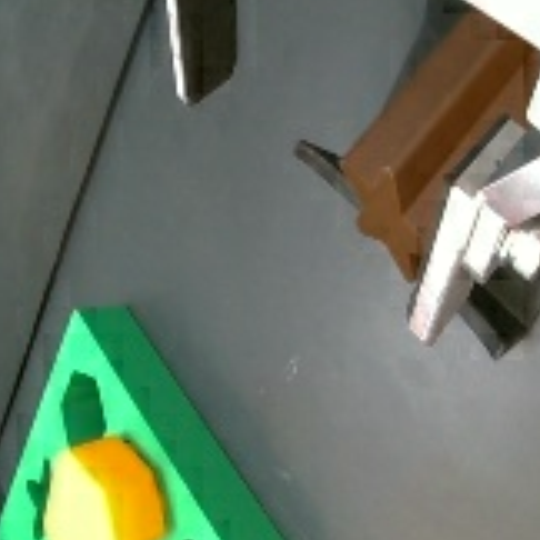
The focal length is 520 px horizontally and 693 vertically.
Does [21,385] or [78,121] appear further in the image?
[21,385]

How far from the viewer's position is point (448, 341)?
29.5cm

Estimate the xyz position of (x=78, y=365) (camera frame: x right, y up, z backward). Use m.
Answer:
(-0.145, -0.054, -0.395)

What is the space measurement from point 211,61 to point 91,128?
0.322m

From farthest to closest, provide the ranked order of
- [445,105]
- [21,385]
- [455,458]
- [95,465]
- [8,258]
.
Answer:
1. [21,385]
2. [8,258]
3. [95,465]
4. [455,458]
5. [445,105]

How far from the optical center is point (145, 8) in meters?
0.420

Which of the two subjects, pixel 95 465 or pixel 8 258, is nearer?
pixel 95 465

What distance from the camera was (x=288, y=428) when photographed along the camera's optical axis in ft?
1.155

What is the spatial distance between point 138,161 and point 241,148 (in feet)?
0.341

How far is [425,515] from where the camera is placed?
0.301 metres

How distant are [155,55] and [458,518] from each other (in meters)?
0.333

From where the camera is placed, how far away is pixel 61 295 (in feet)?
1.594

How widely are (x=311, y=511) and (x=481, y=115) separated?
0.709 ft

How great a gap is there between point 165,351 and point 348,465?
6.45 inches

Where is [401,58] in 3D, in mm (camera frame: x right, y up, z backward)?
(78, 94, -310)

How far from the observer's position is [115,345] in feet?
1.293

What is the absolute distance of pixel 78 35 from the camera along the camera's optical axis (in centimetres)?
41.5

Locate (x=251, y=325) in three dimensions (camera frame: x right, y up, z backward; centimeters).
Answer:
(-1.3, -2.9, -36.8)

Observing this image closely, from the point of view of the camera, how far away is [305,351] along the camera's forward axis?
0.345 meters

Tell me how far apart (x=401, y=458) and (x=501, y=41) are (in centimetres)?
18.2

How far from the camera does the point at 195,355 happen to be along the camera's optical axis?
397 millimetres

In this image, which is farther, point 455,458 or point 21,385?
point 21,385

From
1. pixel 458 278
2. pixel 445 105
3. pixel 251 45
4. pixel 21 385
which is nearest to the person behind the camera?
pixel 458 278
